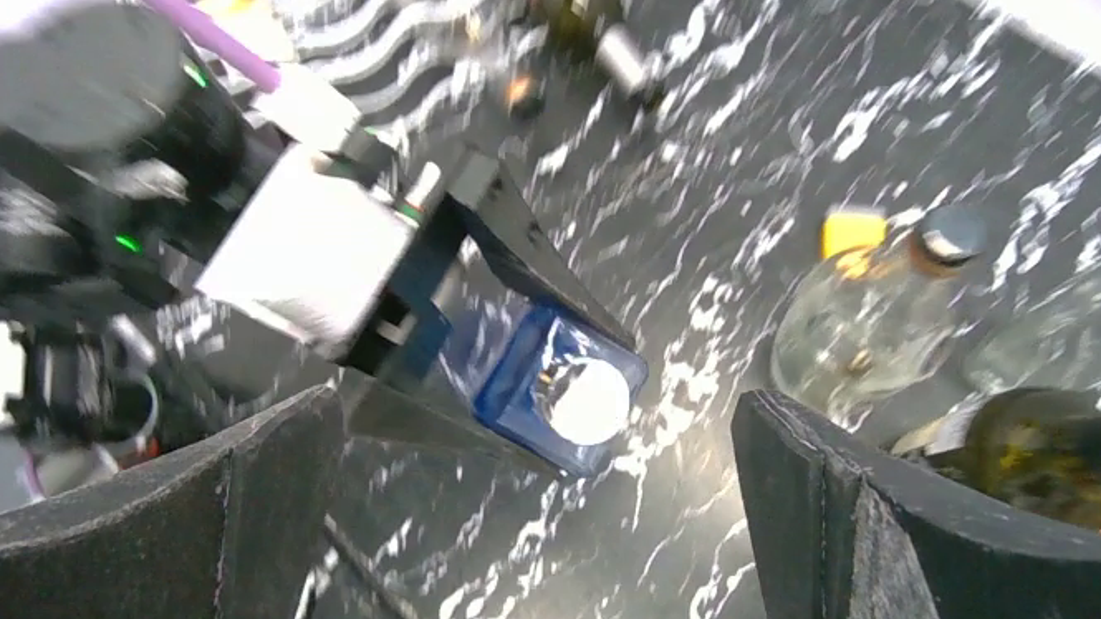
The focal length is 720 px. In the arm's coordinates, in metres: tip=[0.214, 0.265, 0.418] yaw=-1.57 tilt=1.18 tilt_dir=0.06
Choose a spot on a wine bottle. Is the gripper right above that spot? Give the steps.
Wine bottle: at (1052, 452)
Going straight down, the gripper lands at: (638, 505)
Gap right in the picture ≈ 0.195 m
Gap up in the picture ≈ 0.007 m
Picture right, in the arm's axes = (cos(yaw), sin(yaw)) = (cos(-1.57), sin(-1.57)) = (0.001, -1.000)
Picture up, in the arm's axes = (-sin(yaw), cos(yaw)) = (1.000, 0.001)
Move = gap right · picture right + gap up · picture up = 0.195 · (0.001, -1.000) + 0.007 · (1.000, 0.001) = (0.007, -0.195) m
Target = tip + move = (0.214, 0.265) + (0.007, -0.195) = (0.221, 0.070) m
Length of the move = √(0.007² + (-0.195)²) = 0.195 m
Lined up (within 0.02 m)? 0.195 ≥ 0.02, so no
